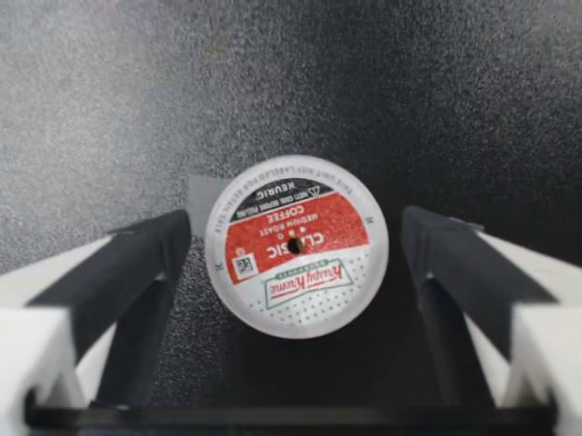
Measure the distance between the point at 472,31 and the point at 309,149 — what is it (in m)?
0.066

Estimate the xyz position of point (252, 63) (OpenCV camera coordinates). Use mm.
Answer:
(-12, -54, 190)

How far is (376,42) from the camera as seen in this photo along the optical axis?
18.9 cm

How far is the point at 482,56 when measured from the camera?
0.619ft

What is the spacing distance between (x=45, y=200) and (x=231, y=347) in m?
0.080

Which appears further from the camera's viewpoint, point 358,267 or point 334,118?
point 334,118

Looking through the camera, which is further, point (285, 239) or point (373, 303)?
point (373, 303)

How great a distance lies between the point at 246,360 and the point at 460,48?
4.91 inches

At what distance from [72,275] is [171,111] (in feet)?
0.391

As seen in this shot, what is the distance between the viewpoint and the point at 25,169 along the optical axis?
19.4cm

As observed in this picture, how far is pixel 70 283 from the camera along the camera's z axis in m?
0.078

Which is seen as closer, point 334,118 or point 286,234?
point 286,234

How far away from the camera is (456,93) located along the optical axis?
18.9 cm

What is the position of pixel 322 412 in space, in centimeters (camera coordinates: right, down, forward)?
(0.4, 2.0, 6.2)

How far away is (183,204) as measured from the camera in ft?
0.630

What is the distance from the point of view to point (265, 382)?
0.193 meters

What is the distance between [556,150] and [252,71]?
103mm

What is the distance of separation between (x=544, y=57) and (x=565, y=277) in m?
0.134

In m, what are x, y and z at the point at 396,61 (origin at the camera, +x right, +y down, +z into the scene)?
(0.036, -0.054, 0.189)

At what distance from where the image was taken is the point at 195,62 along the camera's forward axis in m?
0.191

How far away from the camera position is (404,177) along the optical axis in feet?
0.625
